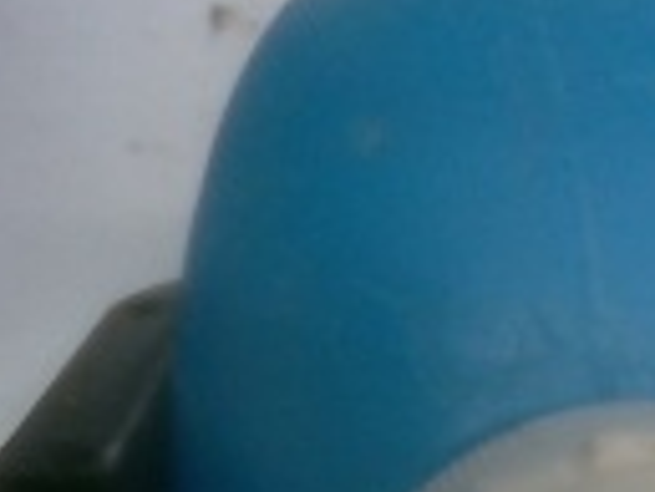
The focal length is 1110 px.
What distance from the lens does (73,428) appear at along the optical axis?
0.081 m

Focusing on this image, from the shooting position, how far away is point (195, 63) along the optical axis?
0.312 meters

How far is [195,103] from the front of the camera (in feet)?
1.025

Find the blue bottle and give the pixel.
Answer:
(540,246)

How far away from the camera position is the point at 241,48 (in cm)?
31.1
